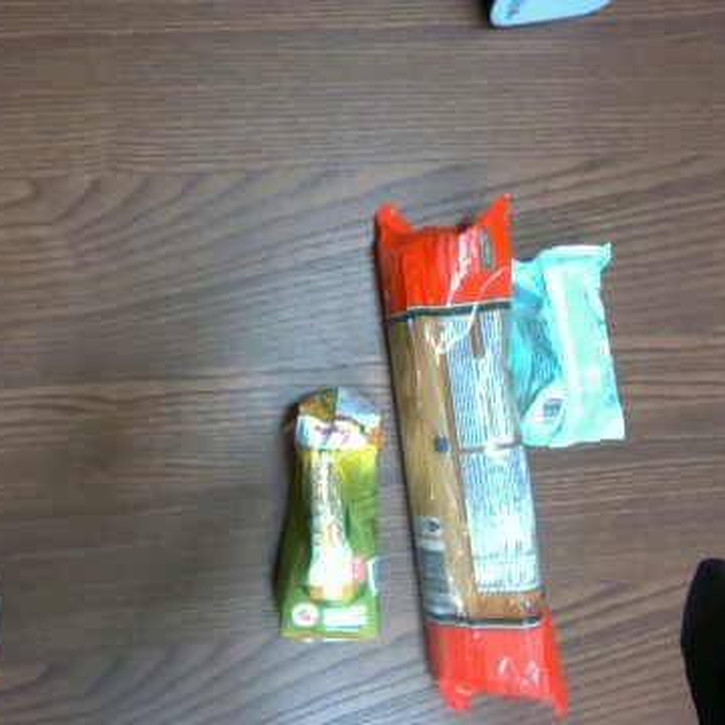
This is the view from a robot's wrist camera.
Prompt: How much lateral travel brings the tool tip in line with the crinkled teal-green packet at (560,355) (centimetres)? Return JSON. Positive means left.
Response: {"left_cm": -14.0}

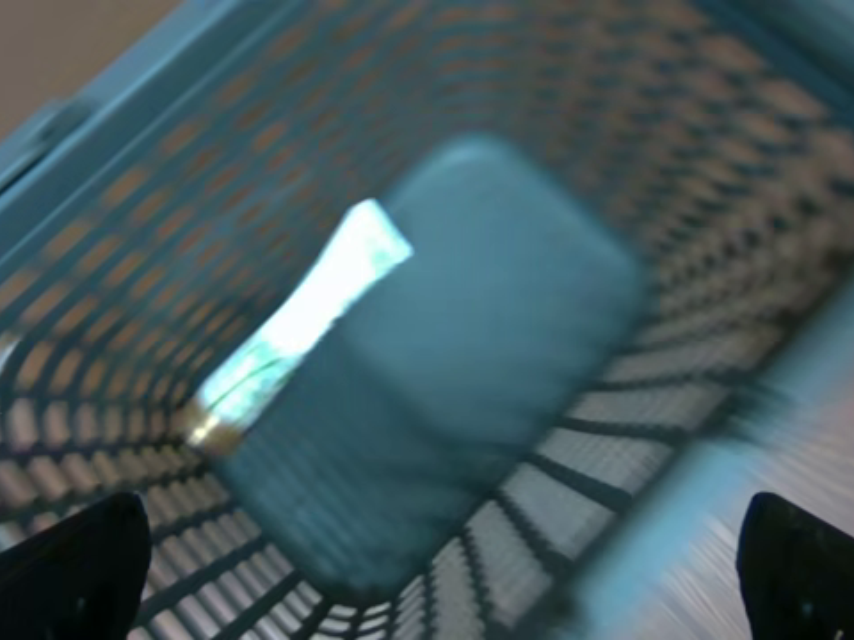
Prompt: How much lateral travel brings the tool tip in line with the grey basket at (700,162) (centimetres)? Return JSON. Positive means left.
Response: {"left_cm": -15.9}

